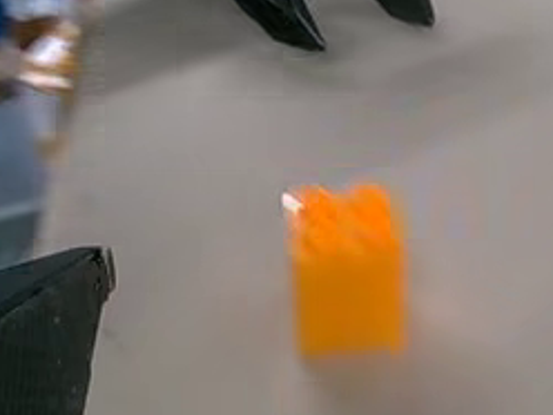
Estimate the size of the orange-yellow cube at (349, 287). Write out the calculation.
Physical size ≈ 4.7 cm
Edges: (342, 194), (354, 350)
Size in the image = √((354 - 342)² + (350 - 194)²) = 156 px
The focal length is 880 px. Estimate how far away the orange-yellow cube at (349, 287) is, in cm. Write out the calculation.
Distance = focal length · physical size / size in the image = 880 · 4.7 / 156 = 26.5 cm
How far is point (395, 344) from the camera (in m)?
0.27
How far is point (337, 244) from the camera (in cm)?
24.4
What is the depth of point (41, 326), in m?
0.08
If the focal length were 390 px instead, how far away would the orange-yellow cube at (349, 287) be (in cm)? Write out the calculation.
Distance = focal length · physical size / size in the image = 390 · 4.7 / 156 = 11.8 cm
